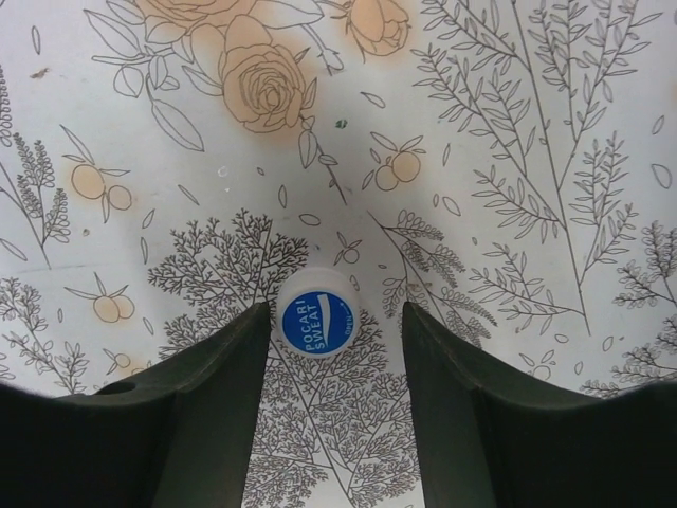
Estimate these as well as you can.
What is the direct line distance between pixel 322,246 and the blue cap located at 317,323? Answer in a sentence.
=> That's roughly 1.1 inches.
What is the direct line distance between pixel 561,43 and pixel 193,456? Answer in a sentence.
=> That's roughly 5.9 inches.
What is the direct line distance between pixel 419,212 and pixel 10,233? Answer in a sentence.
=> That's roughly 5.6 inches.
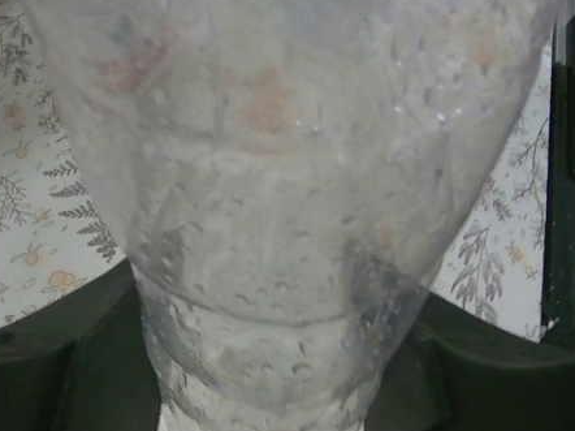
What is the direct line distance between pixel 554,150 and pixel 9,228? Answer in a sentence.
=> That's roughly 17.2 inches.
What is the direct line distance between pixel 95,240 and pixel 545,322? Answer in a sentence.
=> That's roughly 12.7 inches.
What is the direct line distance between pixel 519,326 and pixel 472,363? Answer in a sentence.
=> That's roughly 13.0 inches.
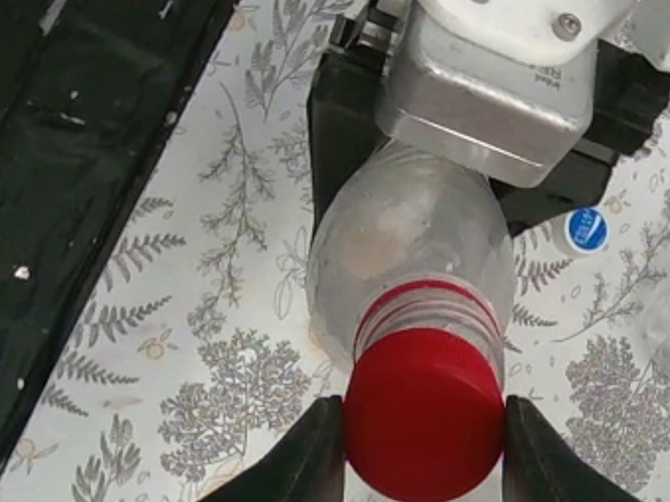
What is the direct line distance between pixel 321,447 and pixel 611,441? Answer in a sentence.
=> That's roughly 14.7 inches.
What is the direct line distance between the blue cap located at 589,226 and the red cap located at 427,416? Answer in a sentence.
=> That's roughly 12.8 inches.
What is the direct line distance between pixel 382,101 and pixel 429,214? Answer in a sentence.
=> That's roughly 1.4 inches.
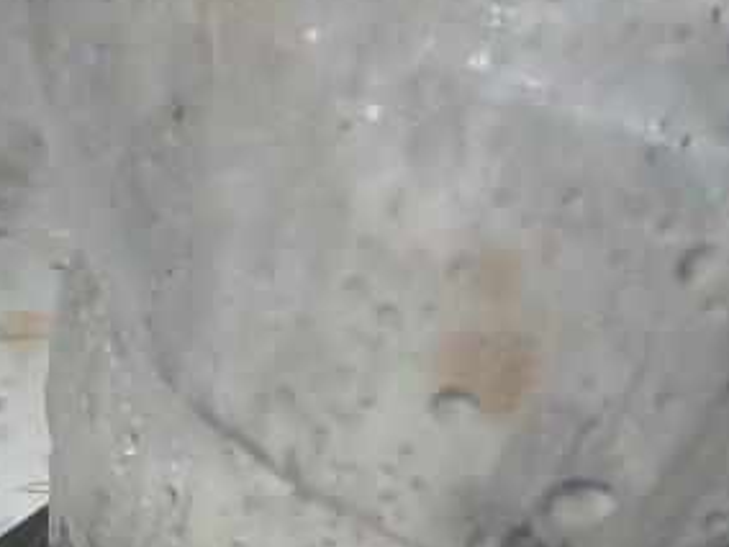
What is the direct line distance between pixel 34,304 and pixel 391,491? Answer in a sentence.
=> That's roughly 11.5 inches.
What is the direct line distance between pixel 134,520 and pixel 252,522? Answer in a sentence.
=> That's roughly 0.4 inches.
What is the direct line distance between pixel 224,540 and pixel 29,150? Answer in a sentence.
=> That's roughly 13.1 inches.
